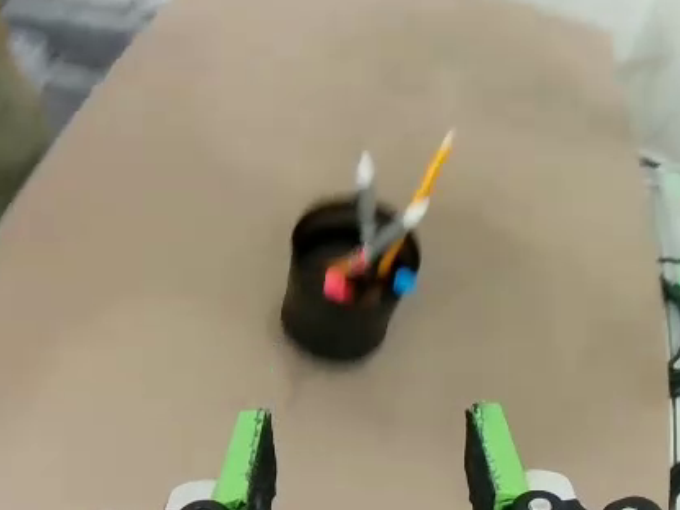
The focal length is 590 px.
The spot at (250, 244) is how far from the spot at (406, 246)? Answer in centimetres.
14.9
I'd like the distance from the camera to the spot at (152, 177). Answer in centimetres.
49.4
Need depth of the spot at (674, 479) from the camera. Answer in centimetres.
54.1
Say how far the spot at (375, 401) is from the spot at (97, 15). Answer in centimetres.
219.2
